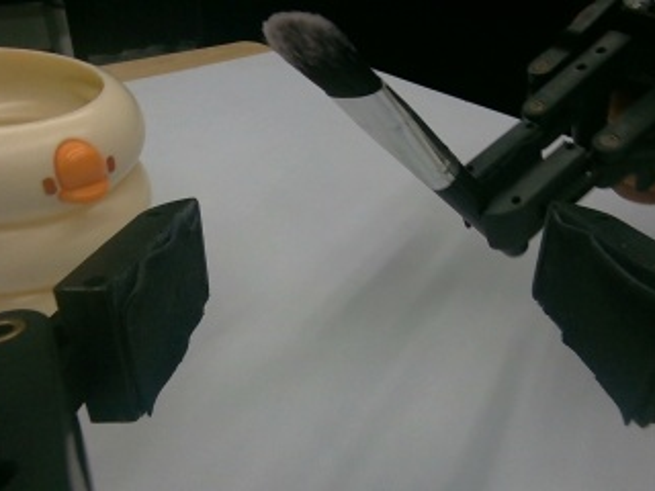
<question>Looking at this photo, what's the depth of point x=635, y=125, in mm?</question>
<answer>Its depth is about 140 mm.</answer>
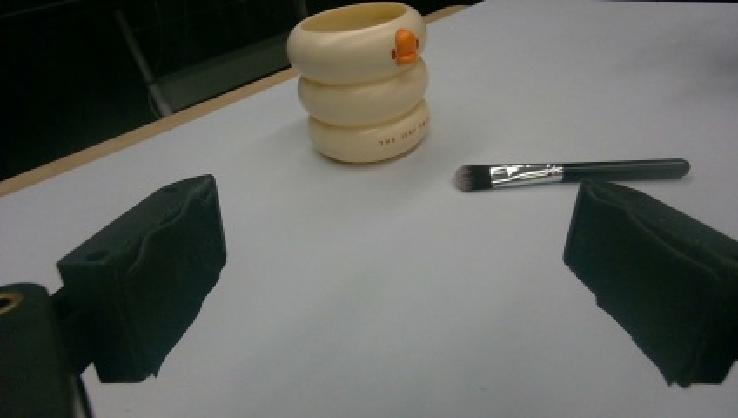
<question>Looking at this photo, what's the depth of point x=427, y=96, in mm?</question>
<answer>Its depth is about 388 mm.</answer>
